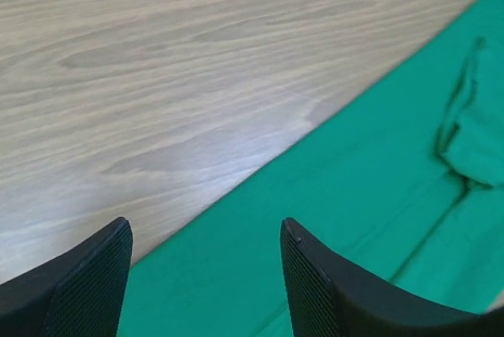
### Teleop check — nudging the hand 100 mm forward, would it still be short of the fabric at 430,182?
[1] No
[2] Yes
2

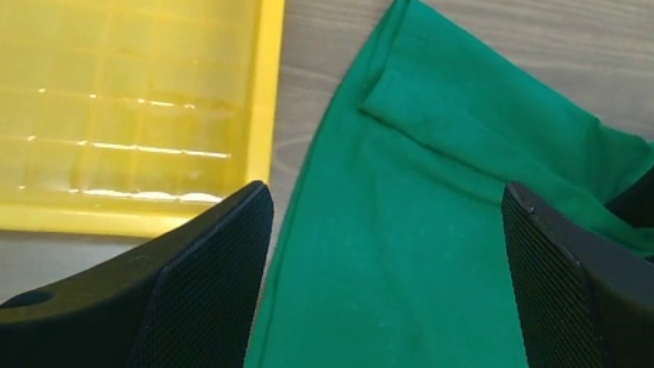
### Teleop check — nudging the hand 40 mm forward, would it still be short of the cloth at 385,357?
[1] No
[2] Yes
1

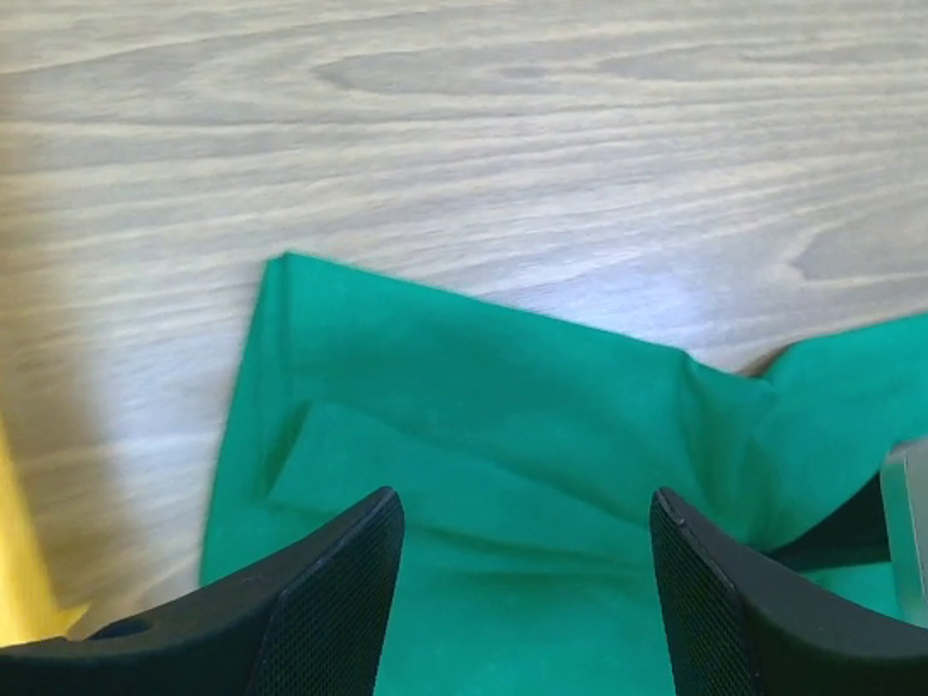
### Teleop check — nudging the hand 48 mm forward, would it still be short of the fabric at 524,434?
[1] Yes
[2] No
1

